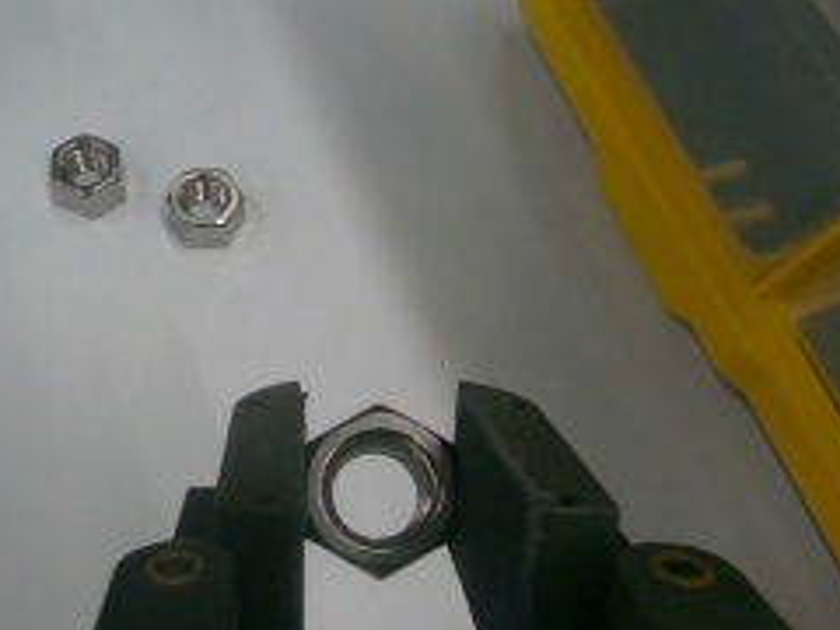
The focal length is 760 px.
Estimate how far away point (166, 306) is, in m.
0.225
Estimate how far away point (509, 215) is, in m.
0.243
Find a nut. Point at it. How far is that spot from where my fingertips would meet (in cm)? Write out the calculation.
Where the fingertips would meet: pixel (370, 460), depth ≈ 11.2 cm
Nut: pixel (85, 159), depth ≈ 23.2 cm
Forward = object depth - fingertip depth = 23.2 - 11.2 = 12.0 cm
Right of the fingertips ≈ -7.7 cm
Down from the fingertips ≈ -8.5 cm
Distance = √(forward² + right² + down²) = √(12.0² + (-7.7)² + (-8.5)²) = 16.6 cm
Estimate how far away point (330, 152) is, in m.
0.247
